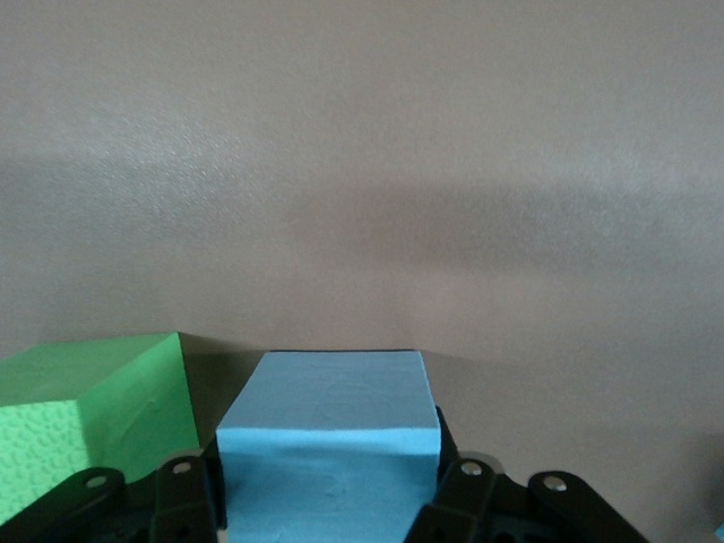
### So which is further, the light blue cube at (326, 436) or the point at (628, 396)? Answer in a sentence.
Measured from the camera, the farther of the light blue cube at (326, 436) and the point at (628, 396) is the point at (628, 396).

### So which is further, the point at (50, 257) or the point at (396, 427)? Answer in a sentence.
Measured from the camera, the farther of the point at (50, 257) and the point at (396, 427) is the point at (50, 257).

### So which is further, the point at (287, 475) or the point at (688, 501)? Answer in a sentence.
Measured from the camera, the farther of the point at (287, 475) and the point at (688, 501) is the point at (688, 501).

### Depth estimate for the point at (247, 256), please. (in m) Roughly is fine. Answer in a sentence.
The estimated depth of the point at (247, 256) from the camera is 0.17 m.

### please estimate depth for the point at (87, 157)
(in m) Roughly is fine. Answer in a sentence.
The camera sees the point at (87, 157) at a depth of 0.16 m.

